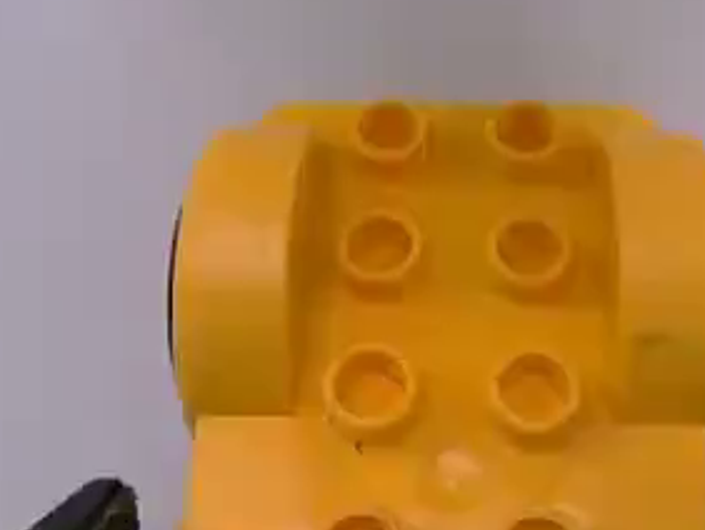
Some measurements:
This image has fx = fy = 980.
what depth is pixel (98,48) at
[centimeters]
16.5cm
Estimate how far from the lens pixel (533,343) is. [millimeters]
98mm
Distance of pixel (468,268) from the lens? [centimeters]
10.4cm
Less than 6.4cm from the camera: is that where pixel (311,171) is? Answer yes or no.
no
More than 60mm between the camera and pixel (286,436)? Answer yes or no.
yes
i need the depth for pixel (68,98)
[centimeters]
16.0cm
